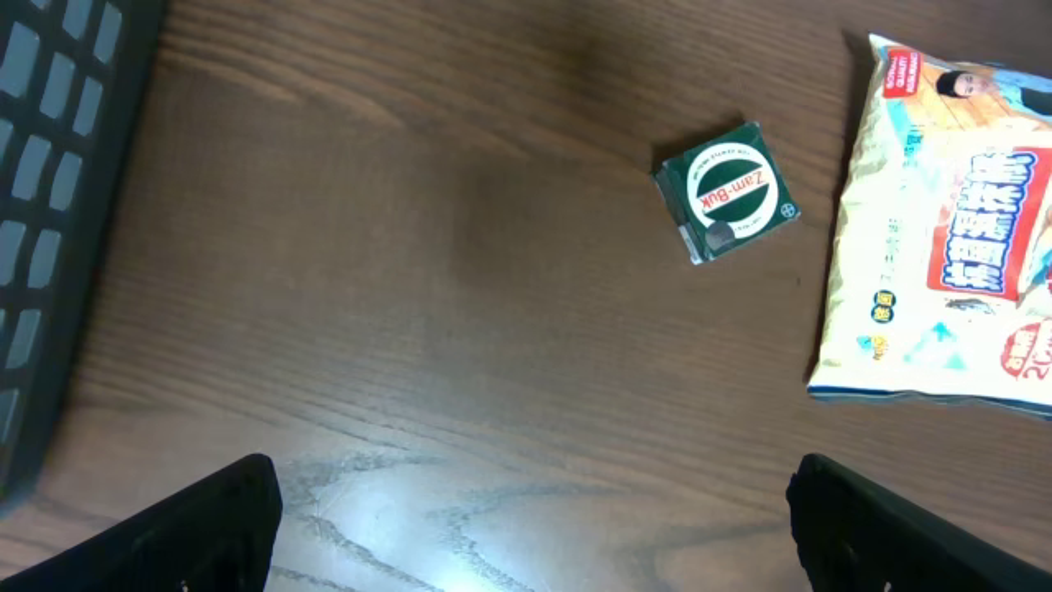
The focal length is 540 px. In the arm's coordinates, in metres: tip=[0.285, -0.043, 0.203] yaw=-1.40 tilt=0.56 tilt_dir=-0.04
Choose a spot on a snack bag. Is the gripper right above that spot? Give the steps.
Snack bag: pixel (937, 329)
Going straight down, the gripper lands at: (479, 389)
Error right in the image ≈ 0.269 m
Error up in the image ≈ 0.038 m
Image right, in the arm's axes = (cos(yaw), sin(yaw)) = (cos(-1.40), sin(-1.40)) = (0.170, -0.985)
Image up, in the arm's axes = (-sin(yaw), cos(yaw)) = (0.985, 0.170)
Move = error right × image right + error up × image up = 0.269 × (0.170, -0.985) + 0.038 × (0.985, 0.170) = (0.083, -0.259) m
Goal = tip + move = (0.285, -0.043) + (0.083, -0.259) = (0.368, -0.302) m
Length of the move = √(0.083² + (-0.259)²) = 0.272 m
Lined up (within 0.02 m)? 0.272 ≥ 0.02, so no
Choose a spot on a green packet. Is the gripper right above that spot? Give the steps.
Green packet: pixel (720, 183)
Going straight down, the gripper lands at: (479, 389)
Error right in the image ≈ 0.134 m
Error up in the image ≈ 0.119 m
Image right, in the arm's axes = (cos(yaw), sin(yaw)) = (cos(-1.40), sin(-1.40)) = (0.170, -0.985)
Image up, in the arm's axes = (-sin(yaw), cos(yaw)) = (0.985, 0.170)
Move = error right × image right + error up × image up = 0.134 × (0.170, -0.985) + 0.119 × (0.985, 0.170) = (0.140, -0.112) m
Goal = tip + move = (0.285, -0.043) + (0.140, -0.112) = (0.425, -0.155) m
Length of the move = √(0.140² + (-0.112)²) = 0.179 m
Lined up (within 0.02 m)? 0.179 ≥ 0.02, so no
